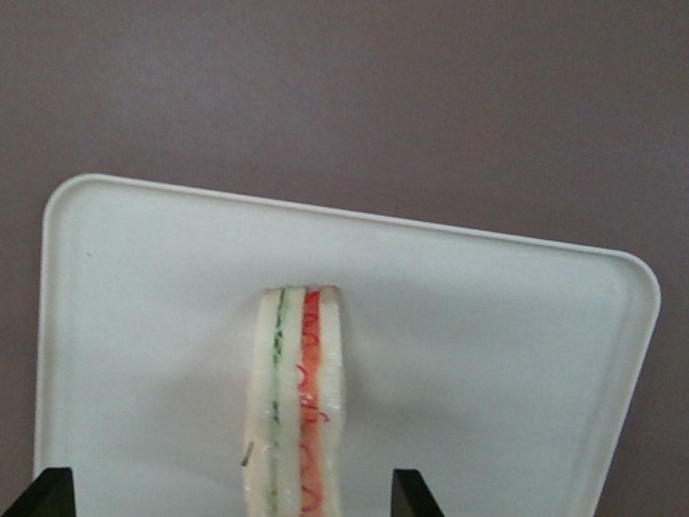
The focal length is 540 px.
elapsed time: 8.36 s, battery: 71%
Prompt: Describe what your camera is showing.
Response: A layered sandwich-like item with green and red fillings sits on a white rounded-corner tray on a brownish-grey surface, with two dark gripper tips at the bottom edge.

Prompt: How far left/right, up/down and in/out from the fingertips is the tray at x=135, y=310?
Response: Left: 7.9 cm / up: 1.6 cm / forward: 19.4 cm

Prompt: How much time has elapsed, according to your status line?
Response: The elapsed time is 8.36 s.

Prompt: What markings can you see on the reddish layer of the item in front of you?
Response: It has bright red curved squiggles along its length.

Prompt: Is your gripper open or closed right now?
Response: It's open.

